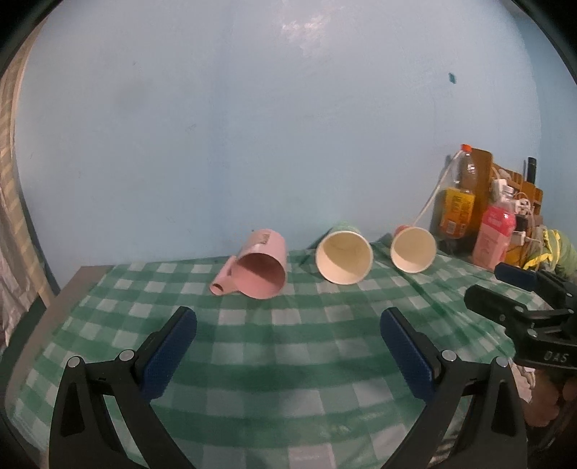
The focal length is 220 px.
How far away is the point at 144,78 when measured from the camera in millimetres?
237

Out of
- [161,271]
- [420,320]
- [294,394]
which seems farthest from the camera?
[161,271]

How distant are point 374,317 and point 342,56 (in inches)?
17.75

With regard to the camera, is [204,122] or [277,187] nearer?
[204,122]

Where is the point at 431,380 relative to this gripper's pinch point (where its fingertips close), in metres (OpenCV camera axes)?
(0.049, 0.012, -0.078)

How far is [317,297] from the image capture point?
0.994 ft

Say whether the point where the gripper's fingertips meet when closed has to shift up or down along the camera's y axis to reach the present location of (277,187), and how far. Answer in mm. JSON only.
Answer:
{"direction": "up", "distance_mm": 132}

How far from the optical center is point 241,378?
0.181m

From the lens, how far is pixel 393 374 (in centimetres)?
18.0

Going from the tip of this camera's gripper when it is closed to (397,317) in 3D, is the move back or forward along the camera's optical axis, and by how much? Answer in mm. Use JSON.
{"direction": "back", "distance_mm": 42}

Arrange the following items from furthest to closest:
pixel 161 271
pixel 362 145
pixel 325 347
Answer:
pixel 362 145
pixel 161 271
pixel 325 347

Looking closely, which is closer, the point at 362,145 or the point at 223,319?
the point at 223,319

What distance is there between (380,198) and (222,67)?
1.319 feet

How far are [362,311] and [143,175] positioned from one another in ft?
1.329

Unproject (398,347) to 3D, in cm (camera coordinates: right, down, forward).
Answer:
(4.9, 4.6, 8.1)

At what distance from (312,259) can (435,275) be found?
241mm

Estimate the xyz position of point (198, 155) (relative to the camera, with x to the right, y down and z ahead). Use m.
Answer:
(-0.145, -0.144, 0.324)

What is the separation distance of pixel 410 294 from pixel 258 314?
0.233 meters

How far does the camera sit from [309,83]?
1.026 ft

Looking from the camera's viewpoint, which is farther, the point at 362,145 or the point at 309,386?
the point at 362,145

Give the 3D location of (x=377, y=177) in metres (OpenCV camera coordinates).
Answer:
(0.188, -0.137, 0.420)

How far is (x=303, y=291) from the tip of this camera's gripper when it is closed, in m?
0.192

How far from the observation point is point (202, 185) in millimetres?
347

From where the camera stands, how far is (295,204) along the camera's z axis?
1.319ft

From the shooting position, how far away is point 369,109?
35.5 centimetres

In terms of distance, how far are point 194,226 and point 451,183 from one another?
2.081ft

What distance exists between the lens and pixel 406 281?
337 millimetres
